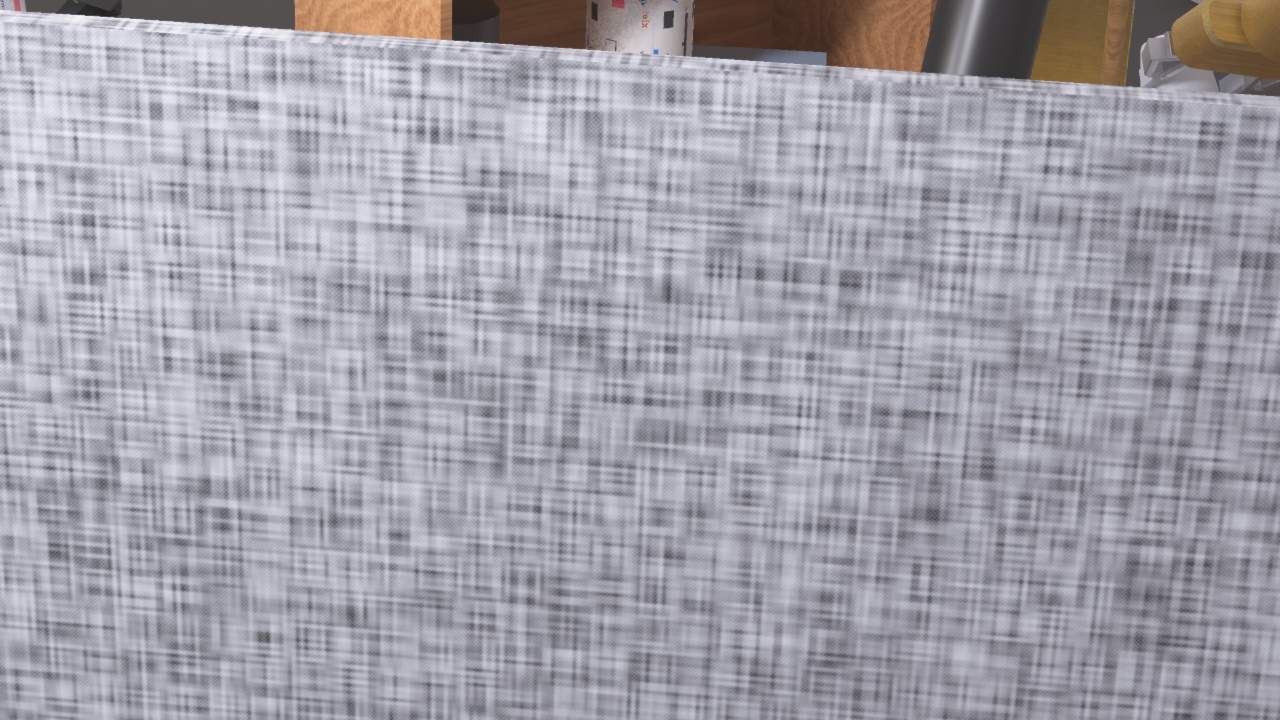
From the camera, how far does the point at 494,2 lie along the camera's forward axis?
2189 mm

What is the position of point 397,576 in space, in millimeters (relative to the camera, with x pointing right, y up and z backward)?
(-148, -132, -1712)

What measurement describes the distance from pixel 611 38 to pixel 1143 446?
71.8 cm

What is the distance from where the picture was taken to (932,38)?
2010 millimetres

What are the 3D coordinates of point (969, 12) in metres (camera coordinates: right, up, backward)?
(0.233, 0.245, -1.984)

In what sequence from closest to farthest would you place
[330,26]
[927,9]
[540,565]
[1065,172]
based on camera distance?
[1065,172] < [540,565] < [330,26] < [927,9]

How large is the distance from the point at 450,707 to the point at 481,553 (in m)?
0.112

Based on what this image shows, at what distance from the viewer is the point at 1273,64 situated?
2.344 metres

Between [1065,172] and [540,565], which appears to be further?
[540,565]

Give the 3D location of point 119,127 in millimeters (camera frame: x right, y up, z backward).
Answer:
(-298, 133, -1607)

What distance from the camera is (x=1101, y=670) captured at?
1.689 meters

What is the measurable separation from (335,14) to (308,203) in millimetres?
531

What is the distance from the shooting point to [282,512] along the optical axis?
1.701 meters

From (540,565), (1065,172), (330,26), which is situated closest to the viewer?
(1065,172)

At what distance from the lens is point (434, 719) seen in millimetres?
1752

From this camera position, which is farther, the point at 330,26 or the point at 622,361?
the point at 330,26

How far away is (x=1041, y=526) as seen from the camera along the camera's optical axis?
1.653 m

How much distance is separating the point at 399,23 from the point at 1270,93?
389.9 centimetres

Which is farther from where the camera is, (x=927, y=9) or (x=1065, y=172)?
(x=927, y=9)

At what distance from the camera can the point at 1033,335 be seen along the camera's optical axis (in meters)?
1.603

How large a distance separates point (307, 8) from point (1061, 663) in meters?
0.817

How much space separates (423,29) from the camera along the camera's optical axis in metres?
2.025

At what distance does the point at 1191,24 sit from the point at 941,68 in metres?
0.407
